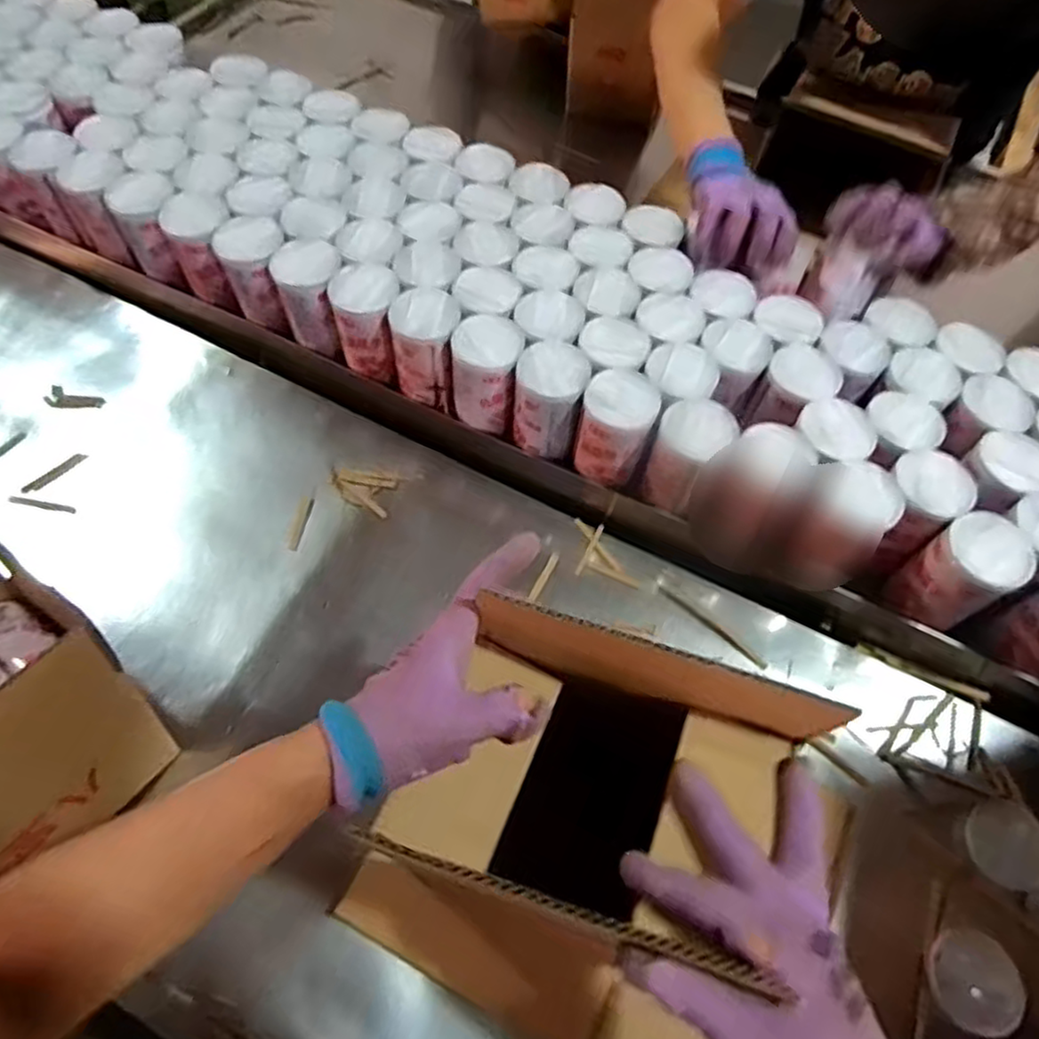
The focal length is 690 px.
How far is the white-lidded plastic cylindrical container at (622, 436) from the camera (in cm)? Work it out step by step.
Opposite edges: (634, 372), (590, 481)
True size ≈ 10.6 cm
Apparent size = √((634 − 590)² + (481 − 372)²) = 118 px
Distance from the camera = focal length × true size / apparent size = 690 × 10.6 / 118 = 62.0 cm
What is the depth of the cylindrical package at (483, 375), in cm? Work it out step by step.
Opposite edges: (493, 315), (469, 426)
True size ≈ 10.7 cm
Apparent size = √((493 − 469)² + (426 − 315)²) = 114 px
Distance from the camera = focal length × true size / apparent size = 690 × 10.7 / 114 = 64.8 cm
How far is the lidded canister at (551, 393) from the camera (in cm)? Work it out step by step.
Opposite edges: (564, 342), (530, 456)
True size ≈ 10.9 cm
Apparent size = √((564 − 530)² + (456 − 342)²) = 119 px
Distance from the camera = focal length × true size / apparent size = 690 × 10.9 / 119 = 63.2 cm
